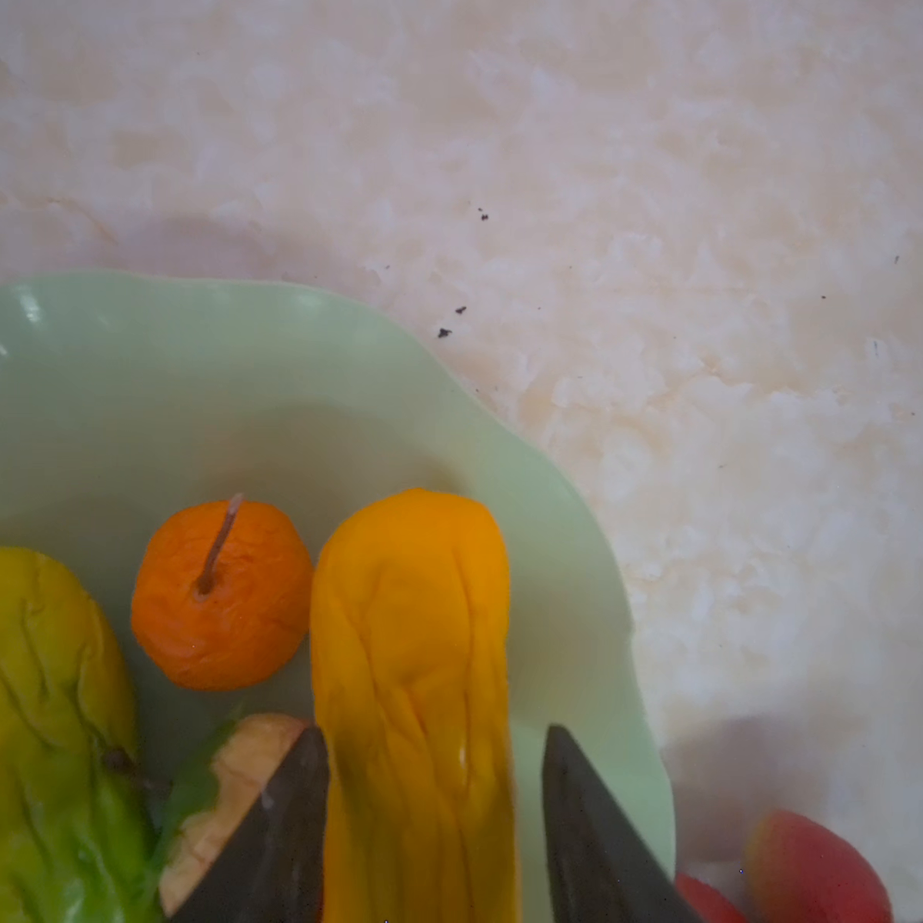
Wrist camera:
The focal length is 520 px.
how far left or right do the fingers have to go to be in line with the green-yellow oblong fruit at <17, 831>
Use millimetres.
90 left
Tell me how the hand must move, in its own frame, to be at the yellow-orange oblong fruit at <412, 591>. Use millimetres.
3 left, 18 up and 22 forward
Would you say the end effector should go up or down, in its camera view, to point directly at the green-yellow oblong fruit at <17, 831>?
down
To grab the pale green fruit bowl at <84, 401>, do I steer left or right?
left
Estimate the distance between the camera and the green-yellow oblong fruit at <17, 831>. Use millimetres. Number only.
113
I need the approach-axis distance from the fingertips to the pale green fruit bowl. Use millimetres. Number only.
63
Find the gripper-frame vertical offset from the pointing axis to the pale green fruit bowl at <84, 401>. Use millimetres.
41 up
